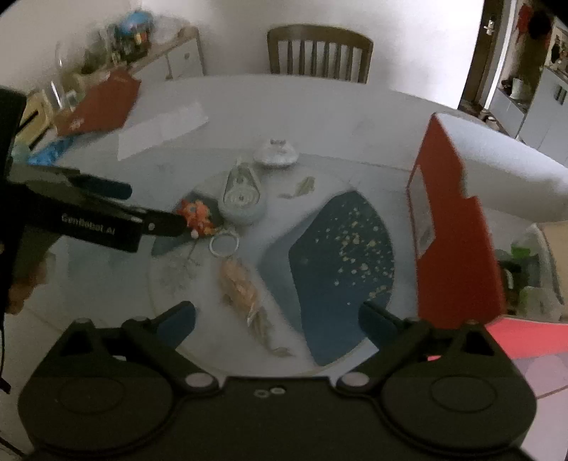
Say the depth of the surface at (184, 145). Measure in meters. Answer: 0.364 meters
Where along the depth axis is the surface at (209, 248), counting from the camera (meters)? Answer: 0.257 meters
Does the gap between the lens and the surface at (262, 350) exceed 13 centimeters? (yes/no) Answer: yes
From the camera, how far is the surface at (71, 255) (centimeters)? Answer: 25.9 centimeters
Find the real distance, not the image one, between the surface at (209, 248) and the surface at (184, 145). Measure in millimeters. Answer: 199 millimeters
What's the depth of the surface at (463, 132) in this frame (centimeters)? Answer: 21.0 centimeters
